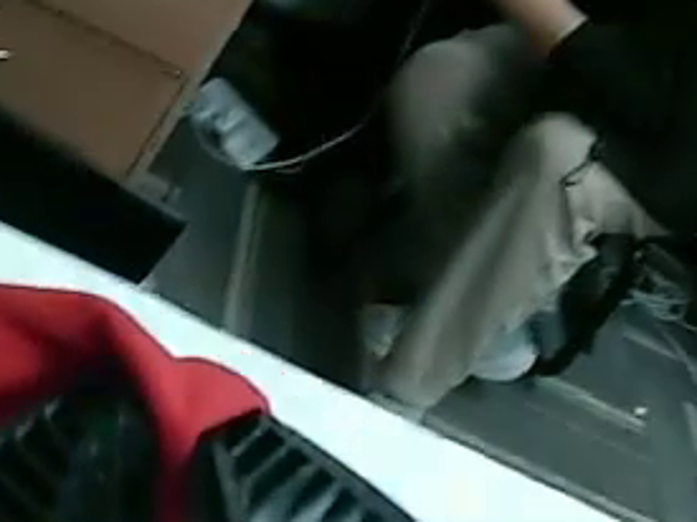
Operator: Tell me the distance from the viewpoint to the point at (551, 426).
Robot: 192.8 centimeters
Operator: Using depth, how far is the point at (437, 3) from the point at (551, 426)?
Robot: 71.1 centimeters
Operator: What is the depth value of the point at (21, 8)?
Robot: 125.5 centimeters
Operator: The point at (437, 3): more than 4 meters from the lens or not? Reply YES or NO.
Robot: NO
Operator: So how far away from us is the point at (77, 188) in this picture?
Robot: 116.7 centimeters
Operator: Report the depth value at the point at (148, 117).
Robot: 134.2 centimeters
